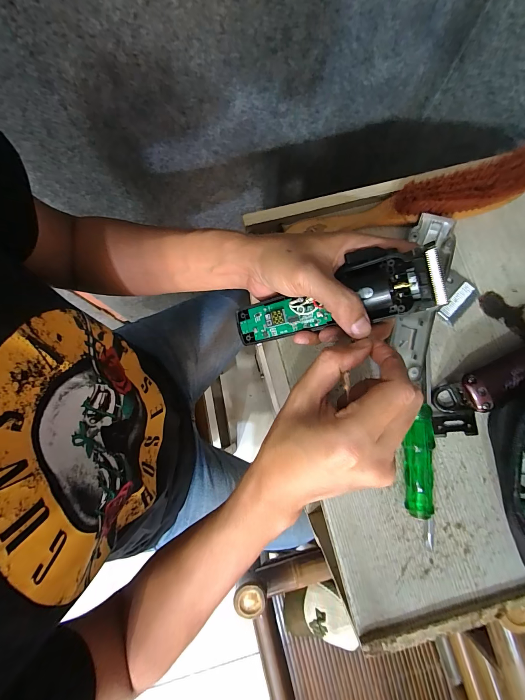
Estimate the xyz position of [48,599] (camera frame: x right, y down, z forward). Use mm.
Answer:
(-151, 175, 212)

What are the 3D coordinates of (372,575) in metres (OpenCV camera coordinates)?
(0.092, 0.188, 0.252)

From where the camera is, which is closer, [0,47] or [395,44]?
[0,47]

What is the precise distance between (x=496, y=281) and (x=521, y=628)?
50.8 centimetres

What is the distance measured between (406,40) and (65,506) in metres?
0.662

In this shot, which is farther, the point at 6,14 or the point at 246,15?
the point at 246,15

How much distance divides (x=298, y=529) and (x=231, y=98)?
29.58 inches

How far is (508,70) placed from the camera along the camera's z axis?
1.091ft

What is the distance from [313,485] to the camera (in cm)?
20.2

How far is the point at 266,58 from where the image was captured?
0.374 m

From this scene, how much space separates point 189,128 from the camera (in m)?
0.434

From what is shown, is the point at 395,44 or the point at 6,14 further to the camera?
the point at 395,44

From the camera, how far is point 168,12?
307 millimetres

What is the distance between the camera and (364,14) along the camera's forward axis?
36.3 centimetres

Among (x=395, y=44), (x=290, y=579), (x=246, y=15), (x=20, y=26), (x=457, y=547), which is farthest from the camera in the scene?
(x=290, y=579)

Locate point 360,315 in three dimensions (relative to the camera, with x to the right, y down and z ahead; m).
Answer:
(0.070, -0.025, 0.216)

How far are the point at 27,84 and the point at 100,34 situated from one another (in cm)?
9.9

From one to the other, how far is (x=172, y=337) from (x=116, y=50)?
0.392 meters

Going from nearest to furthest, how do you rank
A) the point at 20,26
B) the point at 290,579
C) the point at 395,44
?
1. the point at 20,26
2. the point at 395,44
3. the point at 290,579

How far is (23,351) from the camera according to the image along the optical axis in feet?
0.708

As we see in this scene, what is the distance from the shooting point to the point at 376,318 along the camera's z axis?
226 millimetres

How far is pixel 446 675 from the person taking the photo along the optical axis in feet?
2.227

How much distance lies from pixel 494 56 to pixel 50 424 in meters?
0.595
